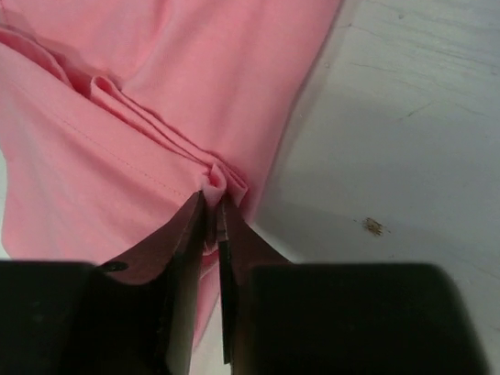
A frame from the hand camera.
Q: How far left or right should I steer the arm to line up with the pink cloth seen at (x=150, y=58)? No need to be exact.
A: Best guess: 25 millimeters to the left.
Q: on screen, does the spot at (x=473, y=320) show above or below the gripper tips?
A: In the image, the spot at (x=473, y=320) is below the gripper tips.
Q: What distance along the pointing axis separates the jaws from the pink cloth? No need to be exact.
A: About 42 millimeters, forward only.
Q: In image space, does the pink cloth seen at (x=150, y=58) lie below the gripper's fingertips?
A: No.
